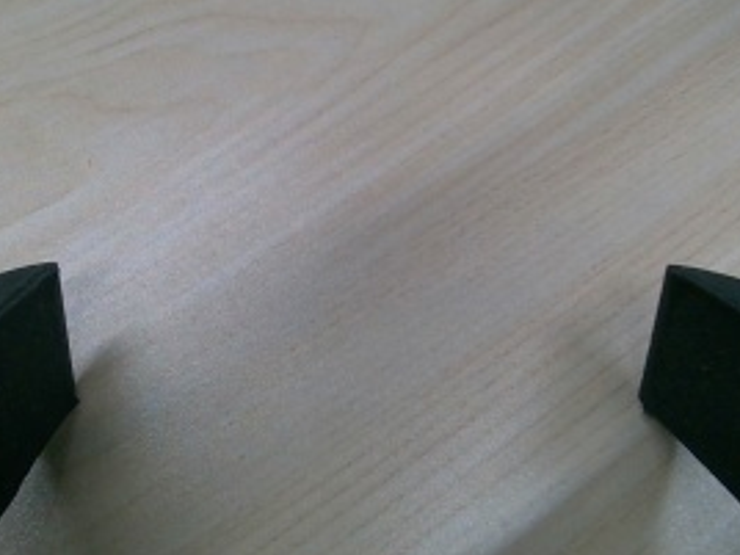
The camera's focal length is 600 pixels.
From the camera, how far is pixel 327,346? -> 13.8 cm
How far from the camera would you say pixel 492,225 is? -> 15.5 cm
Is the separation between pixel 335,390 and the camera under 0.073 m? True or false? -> False
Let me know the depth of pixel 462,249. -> 15.1 cm
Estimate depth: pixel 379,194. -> 15.5 cm
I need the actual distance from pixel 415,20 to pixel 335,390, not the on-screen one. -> 11.4 cm
